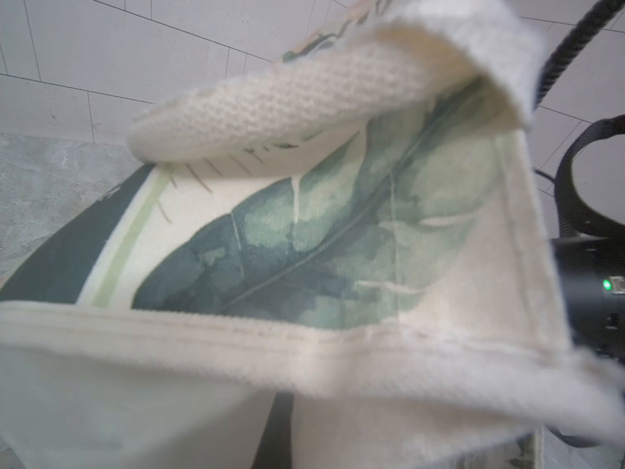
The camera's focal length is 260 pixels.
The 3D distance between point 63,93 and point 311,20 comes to 0.474 metres.
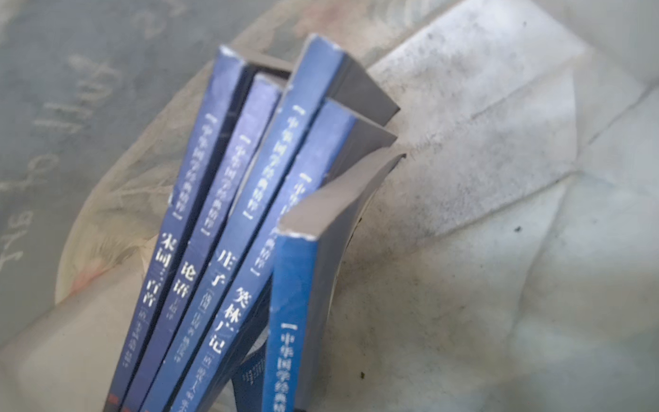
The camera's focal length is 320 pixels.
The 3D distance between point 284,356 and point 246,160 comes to 0.051 metres.
